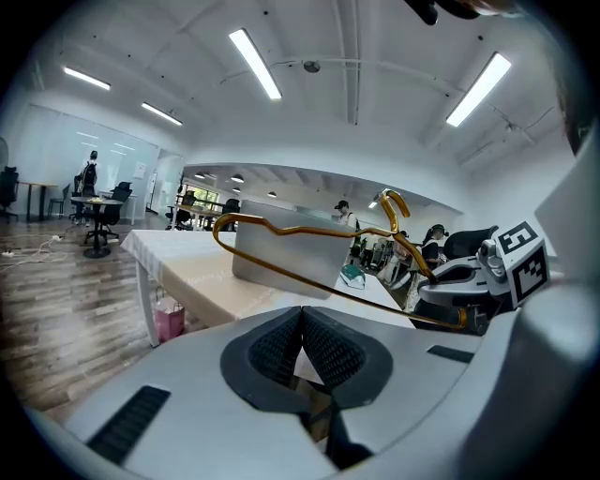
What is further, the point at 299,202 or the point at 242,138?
the point at 299,202

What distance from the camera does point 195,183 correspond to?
17.231ft

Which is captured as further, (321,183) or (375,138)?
(321,183)

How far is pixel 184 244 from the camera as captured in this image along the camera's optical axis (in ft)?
1.969

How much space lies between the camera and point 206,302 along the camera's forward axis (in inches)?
11.55

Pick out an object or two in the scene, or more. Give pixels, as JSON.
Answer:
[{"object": "pink bag", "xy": [171, 319]}]

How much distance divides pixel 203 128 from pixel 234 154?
212.5 cm

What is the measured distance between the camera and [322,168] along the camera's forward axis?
307.8 cm

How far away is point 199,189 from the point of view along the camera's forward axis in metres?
5.238

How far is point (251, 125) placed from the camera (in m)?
3.315

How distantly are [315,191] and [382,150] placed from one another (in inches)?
110.76

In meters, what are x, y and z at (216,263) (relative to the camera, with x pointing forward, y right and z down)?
(0.511, -0.335, 0.100)

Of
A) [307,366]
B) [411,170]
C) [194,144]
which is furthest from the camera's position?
[194,144]

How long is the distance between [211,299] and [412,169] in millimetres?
3955

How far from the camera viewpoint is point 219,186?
5.669 meters

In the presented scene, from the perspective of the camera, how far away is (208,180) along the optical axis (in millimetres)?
5271

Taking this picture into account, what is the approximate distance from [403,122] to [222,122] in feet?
17.235

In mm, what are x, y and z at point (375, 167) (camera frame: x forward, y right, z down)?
(2768, 1677, -1604)
